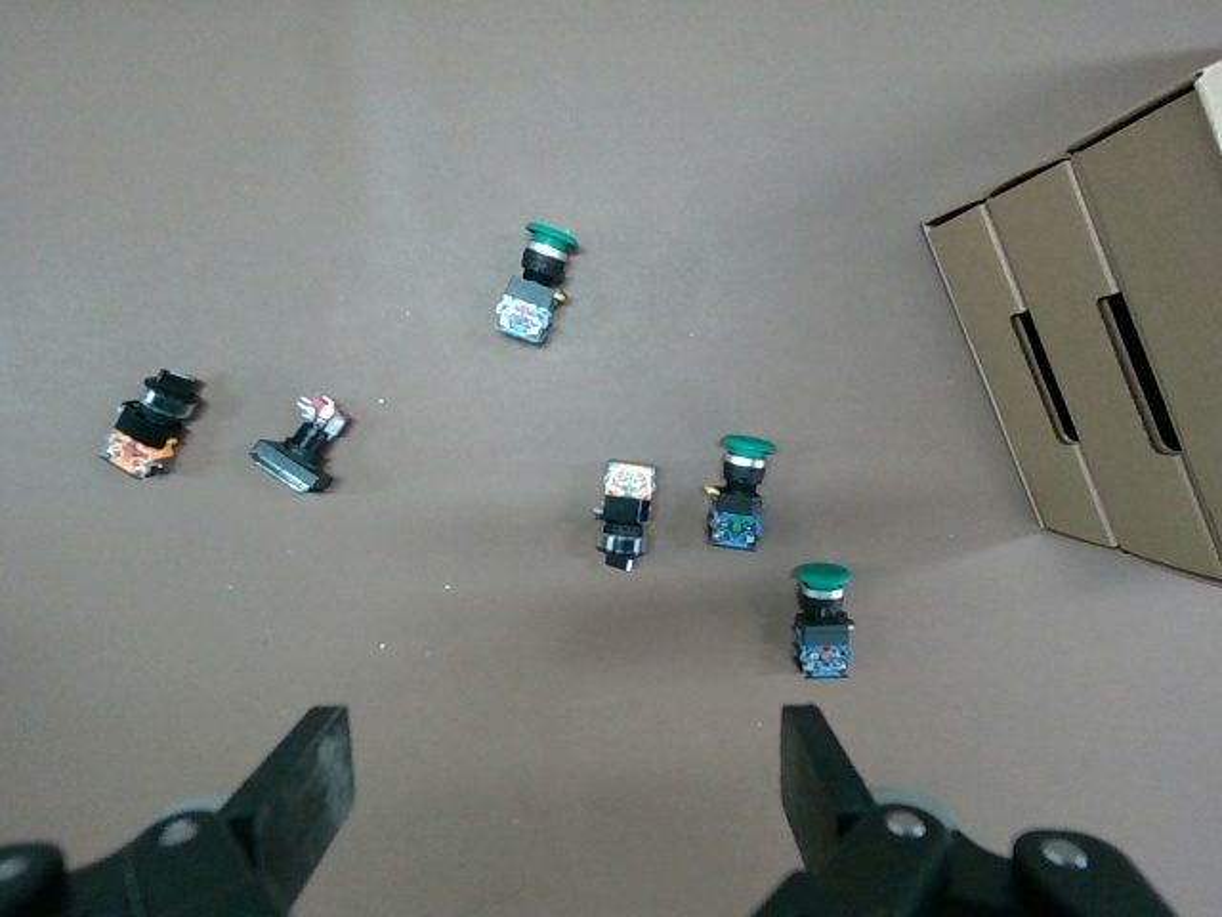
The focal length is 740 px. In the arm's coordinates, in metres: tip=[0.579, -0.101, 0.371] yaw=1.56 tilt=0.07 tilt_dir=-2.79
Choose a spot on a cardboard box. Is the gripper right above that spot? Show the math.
Cardboard box: pixel (1083, 268)
Where the gripper would land: (607, 518)
Offset right in the image ~ 0.251 m
Offset up in the image ~ 0.145 m
Image right, in the arm's axes = (cos(yaw), sin(yaw)) = (cos(1.56), sin(1.56)) = (0.011, 1.000)
Image up, in the arm's axes = (-sin(yaw), cos(yaw)) = (-1.000, 0.011)
Move = offset right * image right + offset up * image up = 0.251 * (0.011, 1.000) + 0.145 * (-1.000, 0.011) = (-0.142, 0.253) m
New position = tip + move = (0.579, -0.101) + (-0.142, 0.253) = (0.437, 0.152) m
Length of the move = sqrt((-0.142)**2 + 0.253**2) = 0.290 m
Lined up (within 0.02 m)? 0.290 >= 0.02, so no
